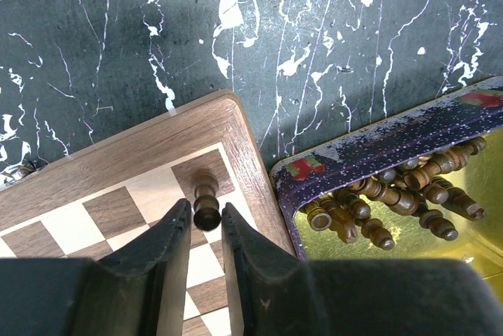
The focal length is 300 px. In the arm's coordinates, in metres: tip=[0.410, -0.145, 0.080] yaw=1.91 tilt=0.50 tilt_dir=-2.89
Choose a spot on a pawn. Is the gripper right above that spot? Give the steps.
Pawn: at (203, 182)
Where the gripper would land: (204, 206)
Gap right in the image ~ 0.001 m
Gap up in the image ~ -0.001 m
Image right, in the arm's axes = (cos(yaw), sin(yaw)) = (cos(1.91), sin(1.91)) = (-0.333, 0.943)
Image up, in the arm's axes = (-sin(yaw), cos(yaw)) = (-0.943, -0.333)
Move = gap right * image right + gap up * image up = 0.001 * (-0.333, 0.943) + (-0.001) * (-0.943, -0.333) = (0.001, 0.001) m
Goal = tip + move = (0.410, -0.145) + (0.001, 0.001) = (0.411, -0.144) m
Distance to move = sqrt(0.001**2 + 0.001**2) = 0.001 m
Lined up (within 0.02 m)? 0.001 < 0.02, so yes
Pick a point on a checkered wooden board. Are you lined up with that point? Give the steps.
Checkered wooden board: at (88, 227)
Where the gripper would land: (204, 206)
Gap right in the image ~ -0.074 m
Gap up in the image ~ -0.035 m
Image right, in the arm's axes = (cos(yaw), sin(yaw)) = (cos(1.91), sin(1.91)) = (-0.333, 0.943)
Image up, in the arm's axes = (-sin(yaw), cos(yaw)) = (-0.943, -0.333)
Move = gap right * image right + gap up * image up = -0.074 * (-0.333, 0.943) + (-0.035) * (-0.943, -0.333) = (0.058, -0.058) m
Goal = tip + move = (0.410, -0.145) + (0.058, -0.058) = (0.468, -0.203) m
Distance to move = sqrt(0.058**2 + (-0.058)**2) = 0.082 m
Lined up (within 0.02 m)? 0.082 >= 0.02, so no
